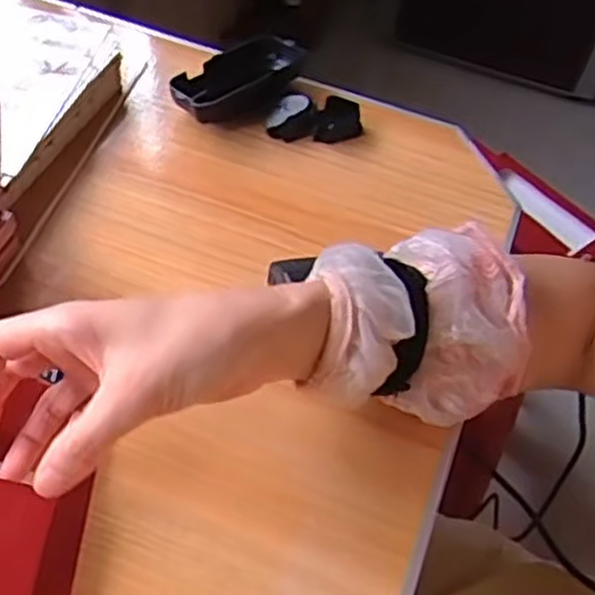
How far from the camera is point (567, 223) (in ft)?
3.08

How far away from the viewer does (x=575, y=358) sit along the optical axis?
17.55 inches

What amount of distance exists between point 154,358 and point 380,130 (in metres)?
0.35

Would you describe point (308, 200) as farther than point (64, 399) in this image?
Yes

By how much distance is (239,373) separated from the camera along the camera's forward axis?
328mm

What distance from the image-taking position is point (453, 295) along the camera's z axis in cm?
38.7

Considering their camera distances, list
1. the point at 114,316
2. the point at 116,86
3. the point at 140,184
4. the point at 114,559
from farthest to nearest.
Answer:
the point at 116,86
the point at 140,184
the point at 114,559
the point at 114,316

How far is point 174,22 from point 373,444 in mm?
1486

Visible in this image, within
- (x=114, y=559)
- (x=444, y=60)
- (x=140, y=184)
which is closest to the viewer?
(x=114, y=559)

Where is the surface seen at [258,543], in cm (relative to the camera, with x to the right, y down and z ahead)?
(-2.0, 12.7, 39.5)

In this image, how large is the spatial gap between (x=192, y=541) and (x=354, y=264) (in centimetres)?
16.5

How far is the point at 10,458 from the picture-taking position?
0.37 meters

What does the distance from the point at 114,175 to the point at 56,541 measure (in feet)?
0.89

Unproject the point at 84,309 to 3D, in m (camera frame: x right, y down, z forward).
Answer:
(-0.094, 0.005, 0.335)

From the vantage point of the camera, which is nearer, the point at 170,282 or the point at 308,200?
the point at 170,282

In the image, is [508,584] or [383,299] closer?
[383,299]

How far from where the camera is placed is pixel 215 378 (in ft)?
1.06

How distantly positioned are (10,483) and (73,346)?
8.5 cm

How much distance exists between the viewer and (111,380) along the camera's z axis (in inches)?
12.53

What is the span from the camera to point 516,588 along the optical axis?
1.860 ft

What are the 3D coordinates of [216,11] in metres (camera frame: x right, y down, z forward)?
(-0.181, -0.637, 1.682)

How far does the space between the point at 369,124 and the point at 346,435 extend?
11.02 inches

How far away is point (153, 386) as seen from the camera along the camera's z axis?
318mm
